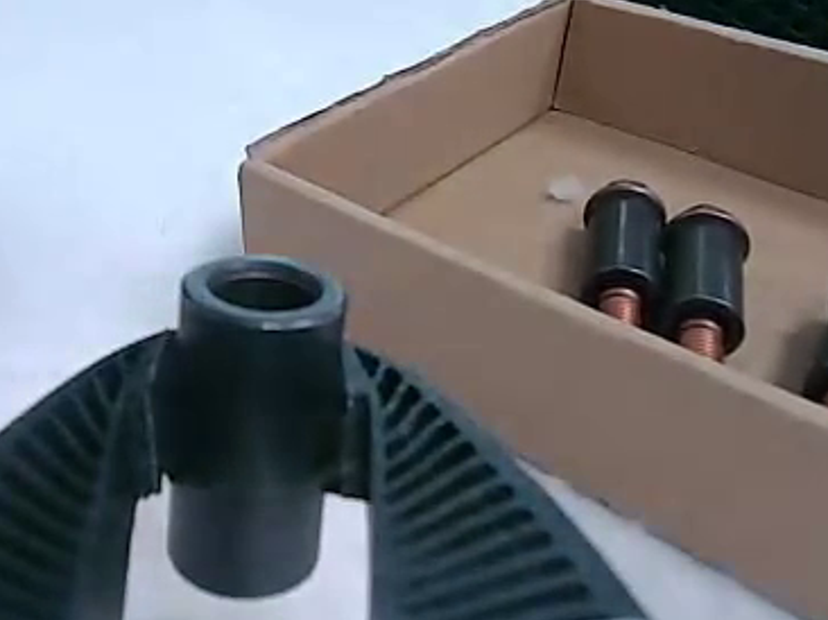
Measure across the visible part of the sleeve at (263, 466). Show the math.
Physical size ≈ 4.2 cm
Edges: (251, 255), (271, 596)
Apparent size = √((271 - 251)² + (596 - 255)²) = 342 px
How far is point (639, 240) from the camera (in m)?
0.26
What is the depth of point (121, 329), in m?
0.27
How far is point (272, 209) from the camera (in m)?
0.25
